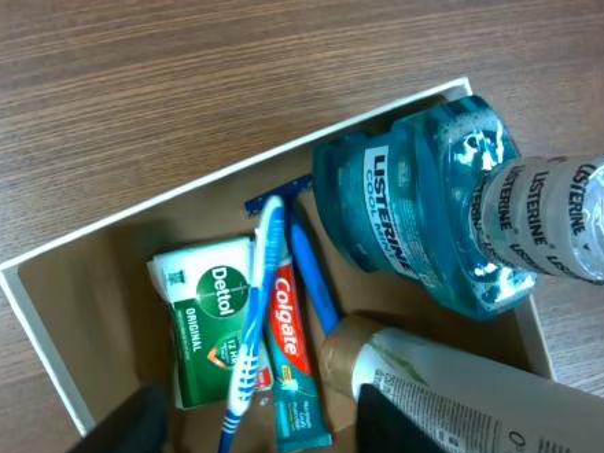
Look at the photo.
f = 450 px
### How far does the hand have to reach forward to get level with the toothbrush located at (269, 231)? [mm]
154 mm

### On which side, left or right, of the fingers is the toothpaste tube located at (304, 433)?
right

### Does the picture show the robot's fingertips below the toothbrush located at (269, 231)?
yes

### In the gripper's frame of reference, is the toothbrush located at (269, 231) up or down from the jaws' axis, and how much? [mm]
down: 28 mm

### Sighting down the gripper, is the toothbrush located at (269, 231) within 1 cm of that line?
no

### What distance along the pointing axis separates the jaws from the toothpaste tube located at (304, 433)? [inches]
5.0 in

